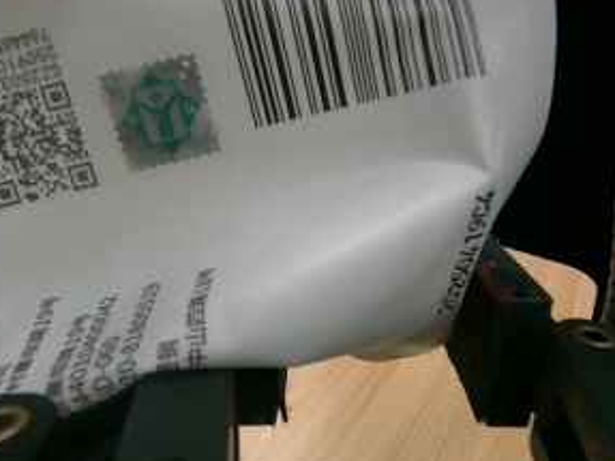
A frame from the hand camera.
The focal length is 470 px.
At what distance from the camera does the point at x=350, y=254 appear? A rough figure will do. Write numbers in words.
Answer:
six centimetres
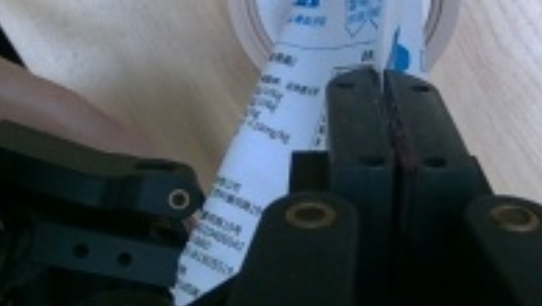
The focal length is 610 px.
At what distance from the camera does the point at x=34, y=65 appear? A rough figure will do. Write numbers in words.
Answer:
thirty centimetres
